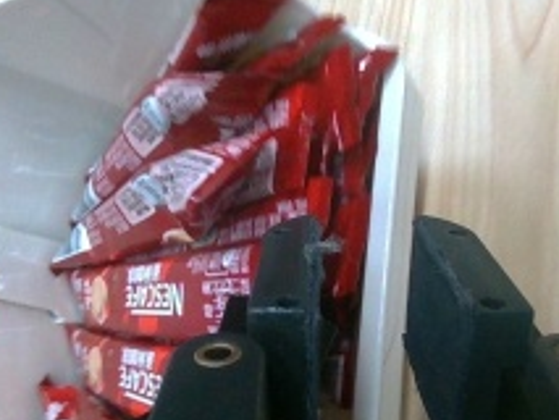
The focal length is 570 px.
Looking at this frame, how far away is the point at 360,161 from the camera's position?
14.5 cm

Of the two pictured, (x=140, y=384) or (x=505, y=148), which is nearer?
(x=140, y=384)

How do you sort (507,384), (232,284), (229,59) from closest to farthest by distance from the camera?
(507,384), (232,284), (229,59)

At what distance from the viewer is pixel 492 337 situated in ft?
0.235

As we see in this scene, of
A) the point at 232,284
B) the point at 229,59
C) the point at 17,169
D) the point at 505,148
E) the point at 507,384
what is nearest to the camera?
the point at 507,384

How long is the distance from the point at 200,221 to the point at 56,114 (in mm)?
115

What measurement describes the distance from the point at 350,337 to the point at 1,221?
0.148 m

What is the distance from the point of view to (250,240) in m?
0.135

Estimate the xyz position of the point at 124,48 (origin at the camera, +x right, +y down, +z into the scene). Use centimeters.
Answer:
(-4.8, -5.0, 18.4)

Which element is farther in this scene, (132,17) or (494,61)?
(494,61)

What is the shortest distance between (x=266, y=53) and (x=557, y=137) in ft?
0.323

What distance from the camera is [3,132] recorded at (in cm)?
22.0

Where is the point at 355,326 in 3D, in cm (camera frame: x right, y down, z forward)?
(1.9, 2.9, 13.8)

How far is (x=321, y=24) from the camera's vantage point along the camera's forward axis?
150 mm

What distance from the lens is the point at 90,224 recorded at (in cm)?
19.5

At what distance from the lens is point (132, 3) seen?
0.530 ft

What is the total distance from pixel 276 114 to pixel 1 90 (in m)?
0.123

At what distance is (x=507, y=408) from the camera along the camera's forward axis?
0.073 meters

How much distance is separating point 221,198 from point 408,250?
0.049m

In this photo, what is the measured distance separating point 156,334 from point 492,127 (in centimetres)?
12.9

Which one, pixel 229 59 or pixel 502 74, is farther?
pixel 502 74

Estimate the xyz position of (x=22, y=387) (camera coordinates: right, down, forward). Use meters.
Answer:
(-0.096, 0.067, 0.215)

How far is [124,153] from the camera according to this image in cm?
17.5
